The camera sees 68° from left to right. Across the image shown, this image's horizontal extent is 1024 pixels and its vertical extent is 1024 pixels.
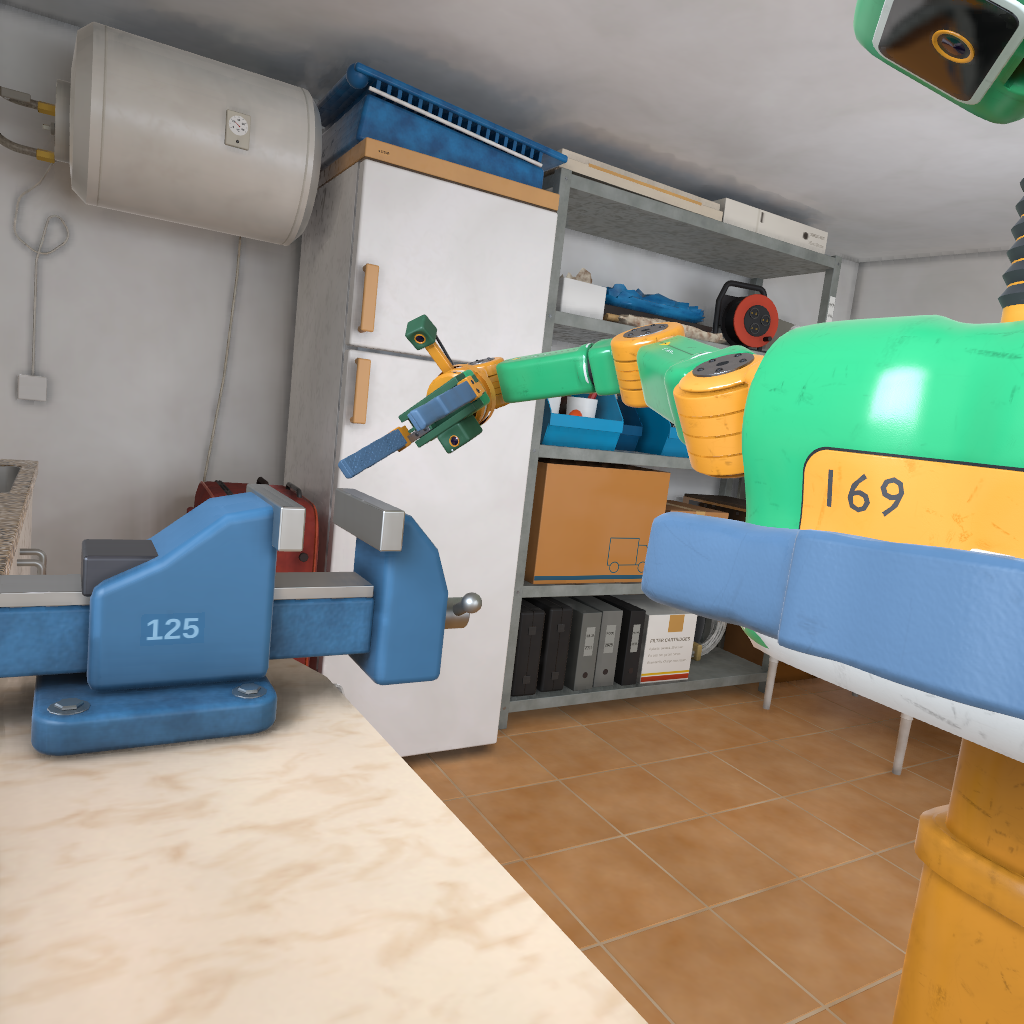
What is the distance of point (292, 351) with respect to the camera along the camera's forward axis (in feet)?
8.23

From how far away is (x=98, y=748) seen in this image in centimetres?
47.4

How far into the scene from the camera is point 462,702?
235.4cm

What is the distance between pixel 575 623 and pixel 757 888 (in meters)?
1.13

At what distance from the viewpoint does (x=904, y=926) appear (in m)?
1.78

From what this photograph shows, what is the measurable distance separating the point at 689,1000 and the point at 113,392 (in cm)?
218.1

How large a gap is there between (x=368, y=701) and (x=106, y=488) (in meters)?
1.04

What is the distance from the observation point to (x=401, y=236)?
2009mm

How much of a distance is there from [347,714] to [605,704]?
2526 millimetres

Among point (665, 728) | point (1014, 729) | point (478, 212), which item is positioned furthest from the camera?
point (665, 728)

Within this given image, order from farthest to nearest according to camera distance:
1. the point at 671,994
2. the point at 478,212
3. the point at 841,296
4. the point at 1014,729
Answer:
the point at 841,296, the point at 478,212, the point at 671,994, the point at 1014,729

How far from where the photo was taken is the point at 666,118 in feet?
7.44

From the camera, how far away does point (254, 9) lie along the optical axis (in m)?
1.89

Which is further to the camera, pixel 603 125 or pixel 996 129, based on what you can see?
pixel 603 125

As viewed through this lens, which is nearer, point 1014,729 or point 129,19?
point 1014,729

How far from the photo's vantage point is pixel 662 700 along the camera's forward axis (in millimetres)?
3094

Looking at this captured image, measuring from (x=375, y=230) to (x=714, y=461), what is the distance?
5.526 ft

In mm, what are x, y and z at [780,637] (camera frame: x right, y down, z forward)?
(40, 19, 112)

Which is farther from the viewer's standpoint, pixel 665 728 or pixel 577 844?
pixel 665 728

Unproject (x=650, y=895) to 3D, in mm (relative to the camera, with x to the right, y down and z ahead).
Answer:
(329, 912, 1790)

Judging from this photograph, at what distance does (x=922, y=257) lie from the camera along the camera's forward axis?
11.520 ft

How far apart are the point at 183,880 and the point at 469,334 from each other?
6.291 feet

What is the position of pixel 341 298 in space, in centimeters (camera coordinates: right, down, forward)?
(-46.6, -58.4, 205.9)
